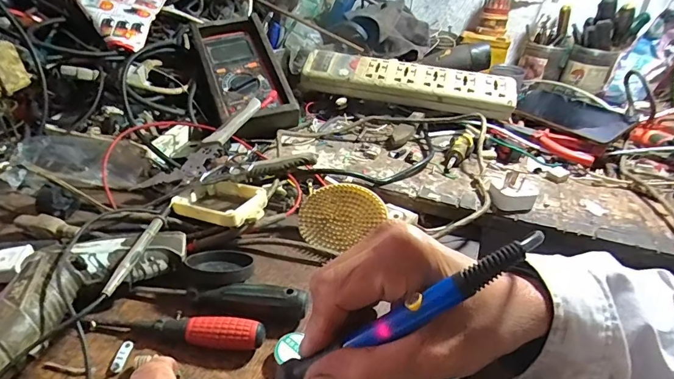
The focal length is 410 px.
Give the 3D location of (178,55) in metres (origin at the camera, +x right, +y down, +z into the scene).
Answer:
(-0.248, -0.210, 0.645)

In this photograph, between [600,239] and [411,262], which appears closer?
[411,262]

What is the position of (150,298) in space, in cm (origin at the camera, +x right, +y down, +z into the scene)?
(-16.1, 9.4, 35.6)

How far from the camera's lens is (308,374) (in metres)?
0.202

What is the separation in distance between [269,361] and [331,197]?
18.1cm

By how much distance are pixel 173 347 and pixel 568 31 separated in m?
0.922

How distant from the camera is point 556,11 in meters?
0.857

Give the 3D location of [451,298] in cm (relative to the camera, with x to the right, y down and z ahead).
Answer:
(5.4, 5.2, 19.5)

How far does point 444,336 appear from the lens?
0.201 meters

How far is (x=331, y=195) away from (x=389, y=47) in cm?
52.5

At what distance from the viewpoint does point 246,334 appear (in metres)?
0.308

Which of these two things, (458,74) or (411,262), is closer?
(411,262)

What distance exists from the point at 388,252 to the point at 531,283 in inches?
3.79

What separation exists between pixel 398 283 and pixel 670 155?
0.593 metres

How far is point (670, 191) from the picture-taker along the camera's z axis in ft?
1.713

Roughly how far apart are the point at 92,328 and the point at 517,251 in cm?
31.3

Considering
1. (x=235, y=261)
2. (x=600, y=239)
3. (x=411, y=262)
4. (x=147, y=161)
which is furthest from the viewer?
(x=147, y=161)

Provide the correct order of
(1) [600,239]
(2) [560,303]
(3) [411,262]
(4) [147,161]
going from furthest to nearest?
(4) [147,161]
(1) [600,239]
(2) [560,303]
(3) [411,262]

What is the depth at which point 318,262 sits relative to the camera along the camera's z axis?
0.419 meters

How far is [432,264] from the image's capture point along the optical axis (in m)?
0.200

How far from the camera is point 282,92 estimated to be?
0.593 m

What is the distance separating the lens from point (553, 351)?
0.772ft

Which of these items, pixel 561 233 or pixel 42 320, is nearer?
pixel 42 320
